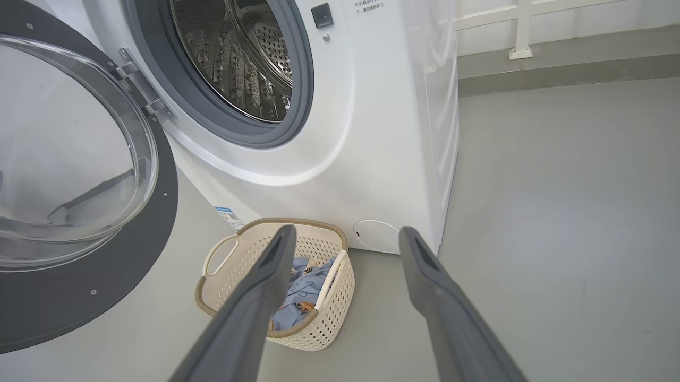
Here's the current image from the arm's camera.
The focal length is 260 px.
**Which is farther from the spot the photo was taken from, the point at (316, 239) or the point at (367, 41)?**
the point at (316, 239)

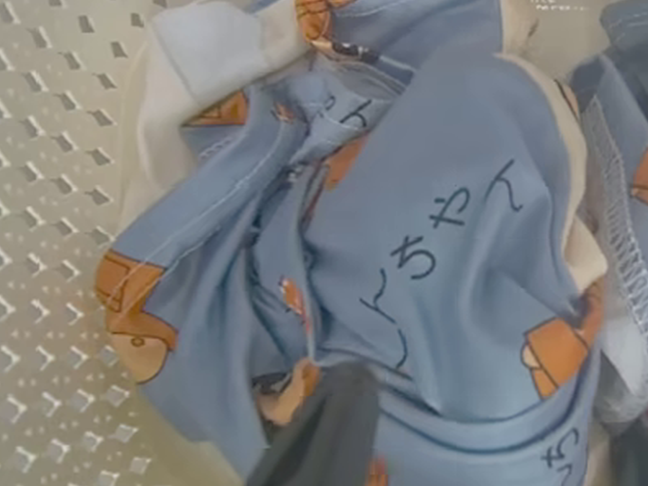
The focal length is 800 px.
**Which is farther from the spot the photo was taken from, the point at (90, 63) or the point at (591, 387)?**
the point at (90, 63)

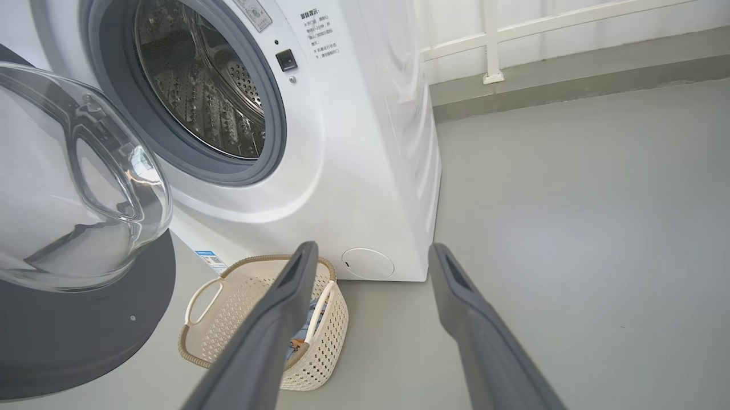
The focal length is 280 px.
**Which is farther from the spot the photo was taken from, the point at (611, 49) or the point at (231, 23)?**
the point at (611, 49)

